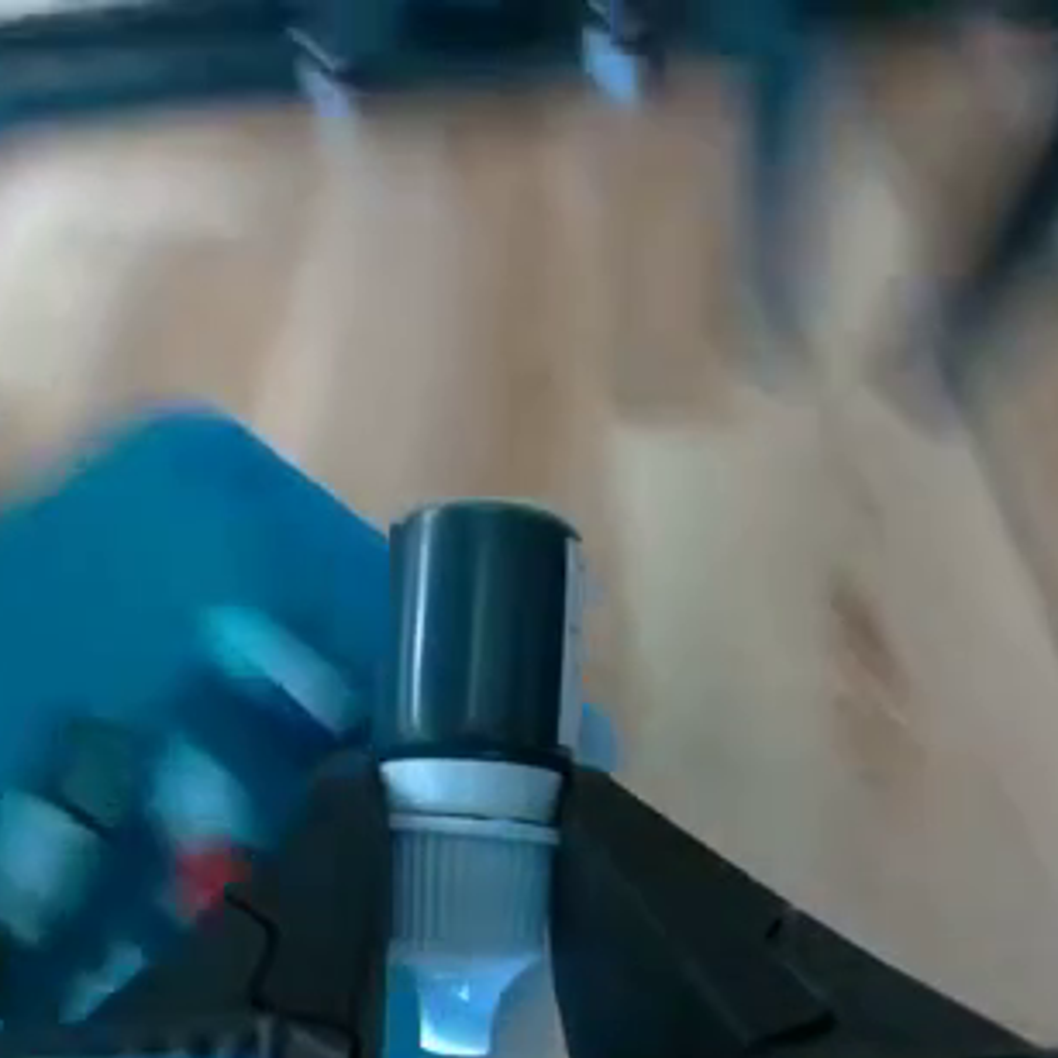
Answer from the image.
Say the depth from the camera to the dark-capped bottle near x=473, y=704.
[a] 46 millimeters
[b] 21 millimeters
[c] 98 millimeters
[c] 98 millimeters
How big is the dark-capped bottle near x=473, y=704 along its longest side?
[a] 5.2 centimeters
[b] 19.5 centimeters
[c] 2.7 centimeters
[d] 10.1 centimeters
[a] 5.2 centimeters
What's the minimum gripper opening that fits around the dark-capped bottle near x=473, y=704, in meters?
0.016 meters
